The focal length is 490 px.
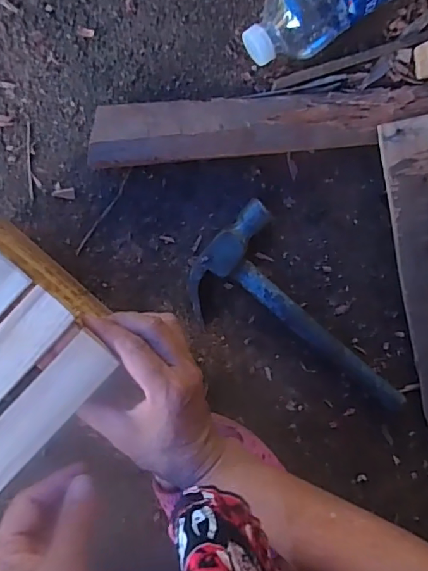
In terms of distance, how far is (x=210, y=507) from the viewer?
0.903 feet

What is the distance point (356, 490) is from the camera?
0.495m

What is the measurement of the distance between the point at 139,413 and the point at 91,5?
353 millimetres

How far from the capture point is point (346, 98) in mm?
434

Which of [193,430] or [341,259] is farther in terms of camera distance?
[341,259]

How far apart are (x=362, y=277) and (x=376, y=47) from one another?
0.709ft

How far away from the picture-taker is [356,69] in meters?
0.443

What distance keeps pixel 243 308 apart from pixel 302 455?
0.152 m

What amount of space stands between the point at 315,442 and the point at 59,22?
0.455m

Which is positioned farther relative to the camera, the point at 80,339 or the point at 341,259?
the point at 341,259

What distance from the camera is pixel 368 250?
469 millimetres

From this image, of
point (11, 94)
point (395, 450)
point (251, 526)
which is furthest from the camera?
point (395, 450)

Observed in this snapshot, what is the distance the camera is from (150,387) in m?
0.338

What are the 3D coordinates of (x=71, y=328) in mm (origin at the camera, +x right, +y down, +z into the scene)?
(-99, 30, 349)

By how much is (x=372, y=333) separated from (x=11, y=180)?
1.194 feet

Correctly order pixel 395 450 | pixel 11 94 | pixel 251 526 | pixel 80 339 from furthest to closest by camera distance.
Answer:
pixel 395 450 → pixel 11 94 → pixel 80 339 → pixel 251 526

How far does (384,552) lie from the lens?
1.056ft

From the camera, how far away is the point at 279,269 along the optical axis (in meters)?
0.463

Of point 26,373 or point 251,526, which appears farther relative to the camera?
point 26,373

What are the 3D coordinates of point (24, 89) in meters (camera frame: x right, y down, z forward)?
(-0.168, -0.174, 0.434)

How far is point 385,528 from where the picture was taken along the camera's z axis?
1.100ft

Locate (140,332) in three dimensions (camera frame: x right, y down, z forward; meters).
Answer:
(-0.052, 0.033, 0.356)

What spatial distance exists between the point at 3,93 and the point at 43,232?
0.127 m
